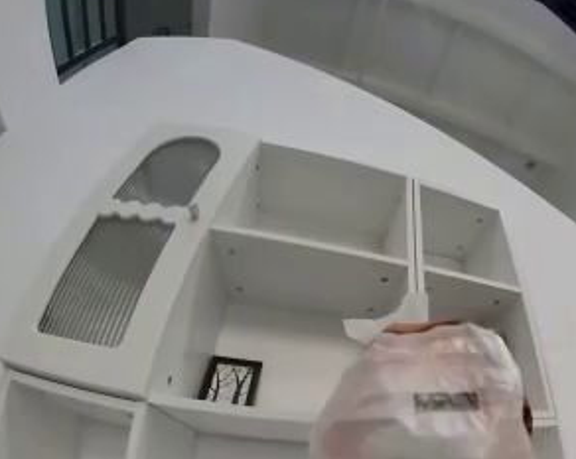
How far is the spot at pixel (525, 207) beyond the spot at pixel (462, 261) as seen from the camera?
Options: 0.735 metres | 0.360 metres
0.360 metres

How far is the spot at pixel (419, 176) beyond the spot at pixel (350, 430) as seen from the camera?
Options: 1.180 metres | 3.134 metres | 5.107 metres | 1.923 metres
1.180 metres

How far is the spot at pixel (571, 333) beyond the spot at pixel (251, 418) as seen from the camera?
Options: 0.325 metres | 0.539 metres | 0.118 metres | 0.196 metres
0.325 metres

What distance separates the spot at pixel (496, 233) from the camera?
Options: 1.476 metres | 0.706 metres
0.706 metres

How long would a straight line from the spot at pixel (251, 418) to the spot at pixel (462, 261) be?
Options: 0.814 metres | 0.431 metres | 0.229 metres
0.814 metres

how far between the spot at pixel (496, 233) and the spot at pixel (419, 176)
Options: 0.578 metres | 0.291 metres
0.578 metres

